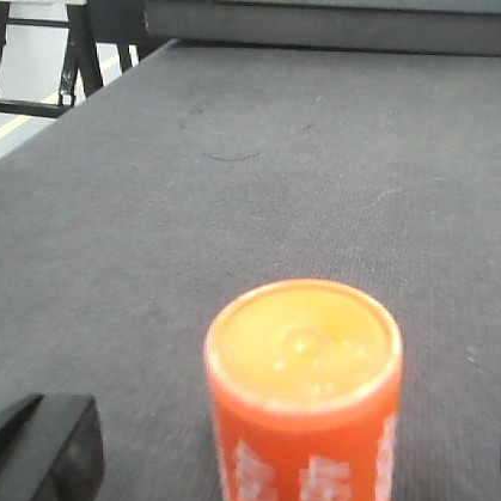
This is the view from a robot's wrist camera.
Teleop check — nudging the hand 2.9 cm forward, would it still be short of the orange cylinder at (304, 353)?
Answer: No.
